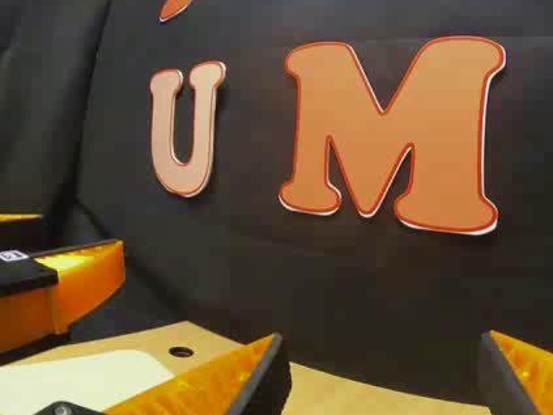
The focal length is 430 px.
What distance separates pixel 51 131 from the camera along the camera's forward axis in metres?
1.10

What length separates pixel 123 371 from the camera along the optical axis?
724mm

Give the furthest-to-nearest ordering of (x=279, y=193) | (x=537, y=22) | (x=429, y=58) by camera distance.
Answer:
(x=279, y=193) → (x=429, y=58) → (x=537, y=22)

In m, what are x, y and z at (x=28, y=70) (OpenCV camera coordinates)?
(-0.761, -0.402, 1.017)

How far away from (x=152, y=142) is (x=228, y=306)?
0.43 m

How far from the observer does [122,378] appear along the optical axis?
696mm

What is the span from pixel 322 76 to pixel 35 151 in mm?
899

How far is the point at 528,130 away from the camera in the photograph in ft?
1.45

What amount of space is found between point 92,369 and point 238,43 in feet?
2.53

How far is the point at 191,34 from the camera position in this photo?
85.4 centimetres

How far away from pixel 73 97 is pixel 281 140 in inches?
32.05

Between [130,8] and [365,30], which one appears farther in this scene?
[130,8]

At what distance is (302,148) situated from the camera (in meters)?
0.66

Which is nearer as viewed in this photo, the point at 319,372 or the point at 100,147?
the point at 319,372

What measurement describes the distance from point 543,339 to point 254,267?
497 millimetres

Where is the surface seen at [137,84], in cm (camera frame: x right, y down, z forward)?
(-36.2, -32.8, 97.5)

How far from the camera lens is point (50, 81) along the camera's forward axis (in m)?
1.07

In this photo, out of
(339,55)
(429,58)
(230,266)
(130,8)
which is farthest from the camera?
(130,8)

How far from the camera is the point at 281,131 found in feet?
2.25

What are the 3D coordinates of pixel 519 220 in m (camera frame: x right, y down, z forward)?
(0.300, 0.026, 0.462)

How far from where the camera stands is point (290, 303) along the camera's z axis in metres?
0.72

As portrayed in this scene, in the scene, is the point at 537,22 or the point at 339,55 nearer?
the point at 537,22

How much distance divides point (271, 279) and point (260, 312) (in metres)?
0.09
